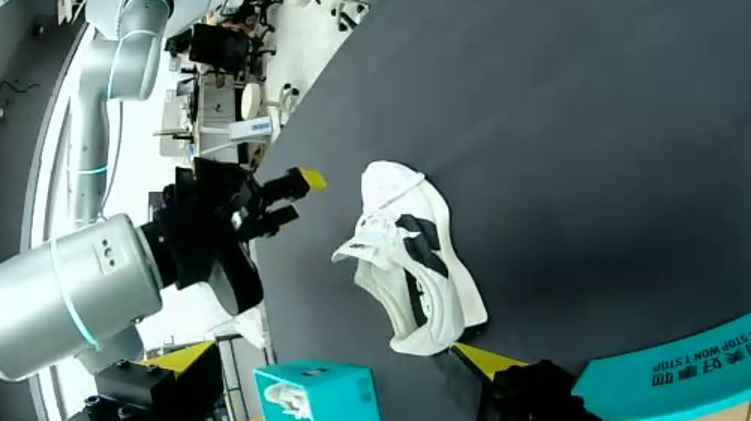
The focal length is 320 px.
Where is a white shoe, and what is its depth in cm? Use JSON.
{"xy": [412, 270], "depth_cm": 35.7}
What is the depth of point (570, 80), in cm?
24.1
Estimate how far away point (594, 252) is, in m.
0.239
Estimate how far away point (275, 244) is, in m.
0.970
